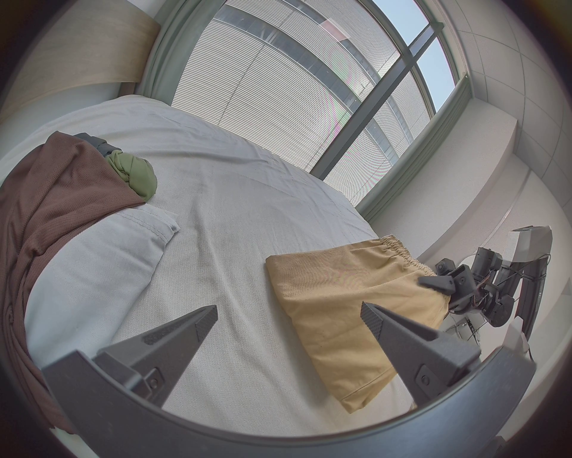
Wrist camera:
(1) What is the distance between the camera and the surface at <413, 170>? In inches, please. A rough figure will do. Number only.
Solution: 58
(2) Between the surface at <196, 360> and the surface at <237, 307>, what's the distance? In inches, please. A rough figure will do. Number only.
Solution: 4
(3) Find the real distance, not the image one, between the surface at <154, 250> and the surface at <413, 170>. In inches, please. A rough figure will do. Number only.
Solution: 90
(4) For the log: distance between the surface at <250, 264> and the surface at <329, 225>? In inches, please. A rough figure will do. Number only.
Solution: 17
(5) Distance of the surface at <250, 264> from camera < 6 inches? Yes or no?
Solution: No.
